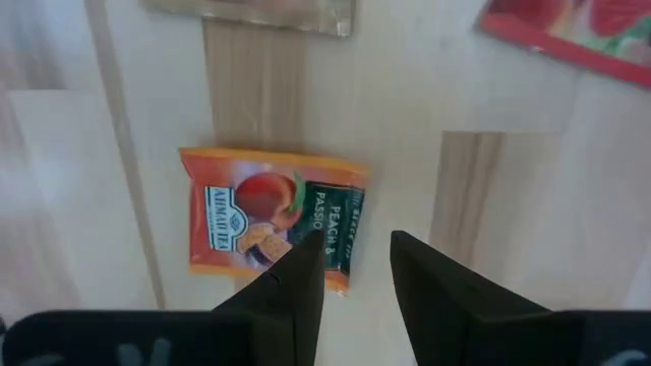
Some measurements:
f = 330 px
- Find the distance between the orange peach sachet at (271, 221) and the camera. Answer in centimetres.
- 14.4 cm.
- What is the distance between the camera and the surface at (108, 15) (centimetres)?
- 12.5 cm.
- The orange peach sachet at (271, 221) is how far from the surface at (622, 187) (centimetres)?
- 14.3 cm.
